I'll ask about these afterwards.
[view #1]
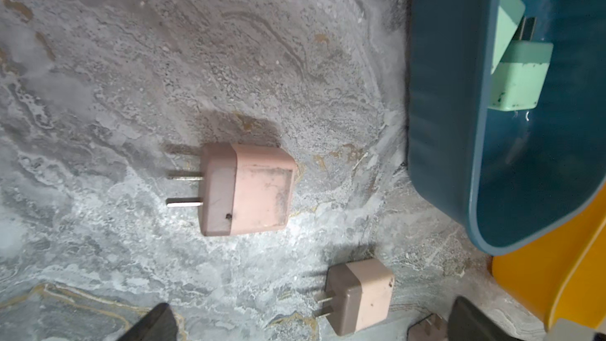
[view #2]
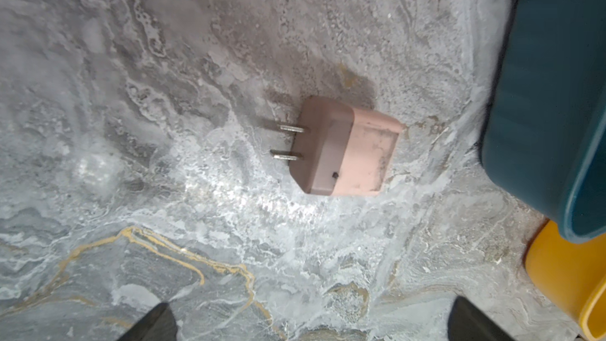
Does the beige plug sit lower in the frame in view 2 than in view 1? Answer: no
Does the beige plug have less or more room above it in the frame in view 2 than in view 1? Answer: less
